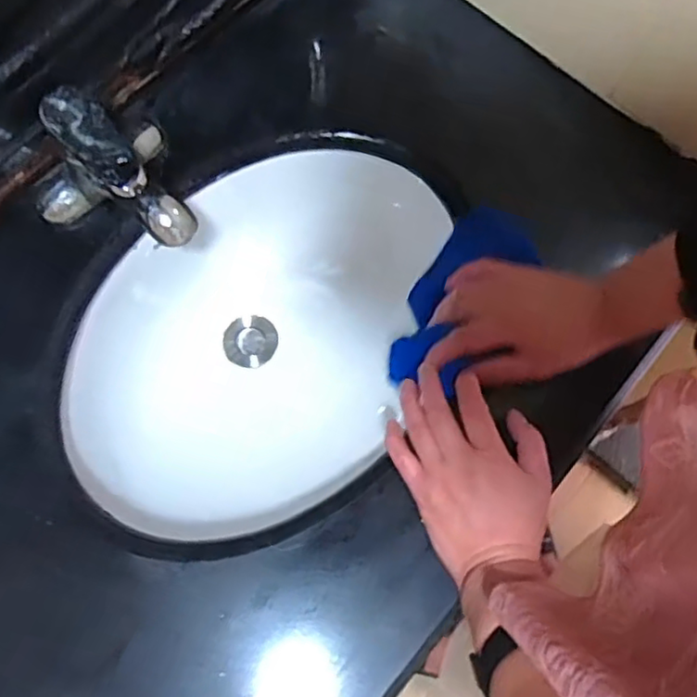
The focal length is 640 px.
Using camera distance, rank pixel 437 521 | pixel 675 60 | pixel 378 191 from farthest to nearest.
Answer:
pixel 378 191 → pixel 675 60 → pixel 437 521

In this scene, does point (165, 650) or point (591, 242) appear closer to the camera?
point (165, 650)

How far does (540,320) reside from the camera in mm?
513

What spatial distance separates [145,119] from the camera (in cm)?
60.7

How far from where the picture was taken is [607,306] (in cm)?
50.1

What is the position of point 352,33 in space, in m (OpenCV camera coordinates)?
(0.004, -0.327, 0.664)

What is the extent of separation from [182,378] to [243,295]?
117 millimetres

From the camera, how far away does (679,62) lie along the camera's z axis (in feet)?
1.815

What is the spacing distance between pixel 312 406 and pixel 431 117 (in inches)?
12.72

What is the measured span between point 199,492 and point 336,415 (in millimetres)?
163

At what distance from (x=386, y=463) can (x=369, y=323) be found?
0.740ft

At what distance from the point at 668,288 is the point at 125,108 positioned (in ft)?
1.648

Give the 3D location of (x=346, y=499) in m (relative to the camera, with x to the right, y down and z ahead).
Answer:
(-0.002, 0.122, 0.517)

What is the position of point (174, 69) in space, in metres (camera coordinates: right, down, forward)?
(-0.171, -0.275, 0.628)

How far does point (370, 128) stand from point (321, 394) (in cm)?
28.3

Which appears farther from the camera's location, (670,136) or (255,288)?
(255,288)

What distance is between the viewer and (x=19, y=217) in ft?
1.866

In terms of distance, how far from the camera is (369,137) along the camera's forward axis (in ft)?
2.066

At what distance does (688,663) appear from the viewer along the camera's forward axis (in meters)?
0.305

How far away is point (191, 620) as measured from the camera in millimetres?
489

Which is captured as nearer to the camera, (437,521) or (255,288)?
(437,521)

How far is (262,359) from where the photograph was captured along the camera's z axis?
0.723 metres

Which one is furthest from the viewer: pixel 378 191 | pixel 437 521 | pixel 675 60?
pixel 378 191
